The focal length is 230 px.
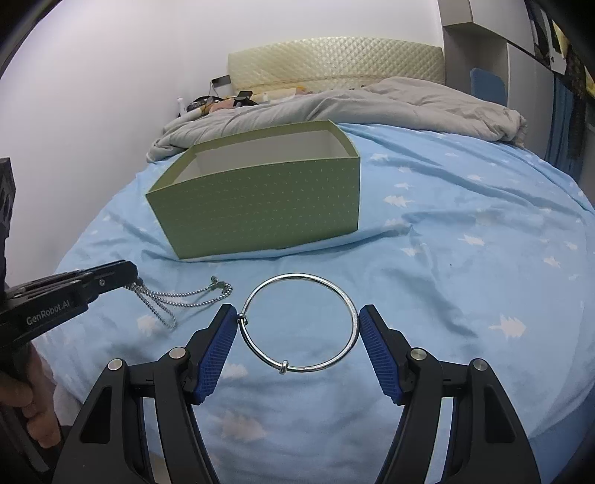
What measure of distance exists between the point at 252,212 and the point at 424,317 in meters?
0.205

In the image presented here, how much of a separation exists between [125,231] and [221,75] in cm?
182.7

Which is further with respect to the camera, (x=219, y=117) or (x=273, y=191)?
(x=219, y=117)

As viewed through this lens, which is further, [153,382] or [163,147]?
[163,147]

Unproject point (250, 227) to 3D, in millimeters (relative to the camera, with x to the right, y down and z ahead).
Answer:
(-51, -24, 256)

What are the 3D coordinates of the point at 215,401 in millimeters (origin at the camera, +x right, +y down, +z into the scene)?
(-66, 125, 148)

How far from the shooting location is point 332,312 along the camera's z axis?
206 mm

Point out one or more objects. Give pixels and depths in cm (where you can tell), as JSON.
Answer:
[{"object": "blue sheet", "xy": [483, 261], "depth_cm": 21.2}, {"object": "chain", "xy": [193, 305]}, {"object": "silver bangle", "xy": [297, 283]}, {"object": "open green box", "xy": [260, 209], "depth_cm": 24.2}]

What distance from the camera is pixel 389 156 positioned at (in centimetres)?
41.0

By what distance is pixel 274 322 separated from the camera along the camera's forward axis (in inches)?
8.03

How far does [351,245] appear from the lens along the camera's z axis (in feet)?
0.870

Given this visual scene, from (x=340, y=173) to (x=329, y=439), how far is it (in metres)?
0.232

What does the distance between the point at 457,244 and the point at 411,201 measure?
106mm

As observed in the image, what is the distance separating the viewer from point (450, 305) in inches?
6.77

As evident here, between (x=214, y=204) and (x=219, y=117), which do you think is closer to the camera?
(x=214, y=204)

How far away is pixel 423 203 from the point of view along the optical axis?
0.312m

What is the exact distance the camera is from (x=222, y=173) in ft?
0.707

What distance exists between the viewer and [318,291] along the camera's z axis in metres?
0.227
